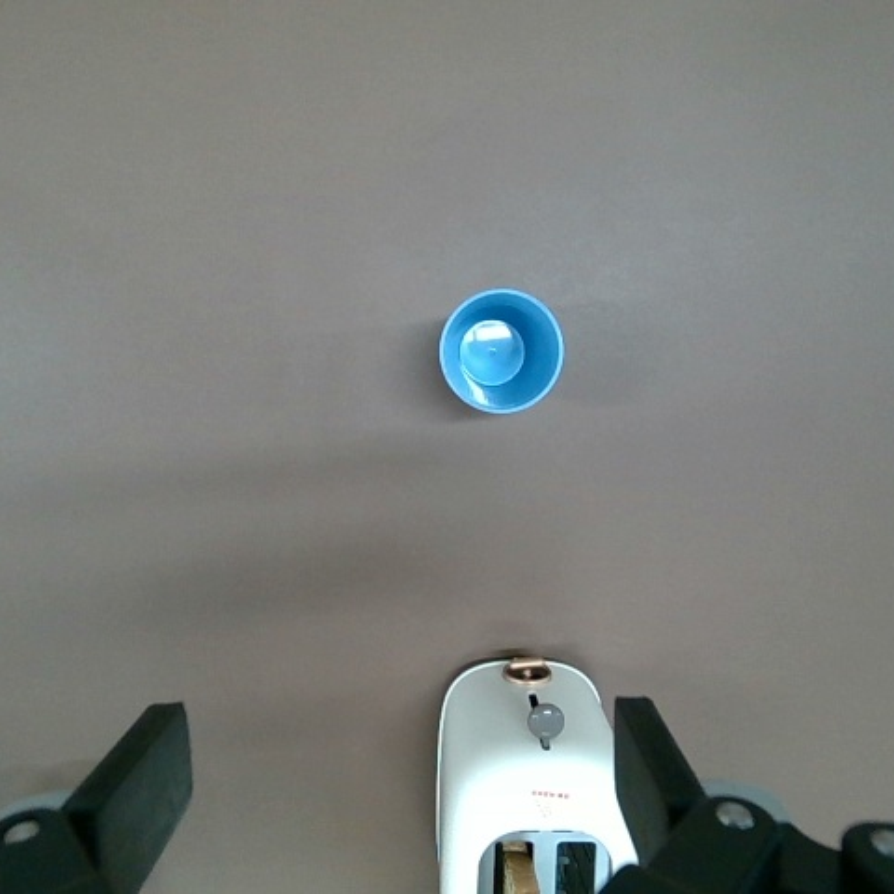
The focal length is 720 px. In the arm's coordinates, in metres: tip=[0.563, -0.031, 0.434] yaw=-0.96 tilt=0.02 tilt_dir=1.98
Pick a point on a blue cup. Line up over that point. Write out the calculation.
Blue cup: at (501, 339)
Where the gripper would land: (443, 462)
Gap right in the picture ≈ 0.048 m
Gap up in the picture ≈ 0.101 m
Picture right, in the arm's axes = (cos(yaw), sin(yaw)) = (cos(-0.96), sin(-0.96)) = (0.574, -0.819)
Picture up, in the arm's axes = (-sin(yaw), cos(yaw)) = (0.819, 0.574)
Move = gap right × picture right + gap up × picture up = 0.048 × (0.574, -0.819) + 0.101 × (0.819, 0.574) = (0.110, 0.019) m
New position = tip + move = (0.563, -0.031) + (0.110, 0.019) = (0.673, -0.012) m
Distance to move = √(0.110² + 0.019²) = 0.112 m
Lined up before moving (within 0.02 m)? 0.112 ≥ 0.02, so no
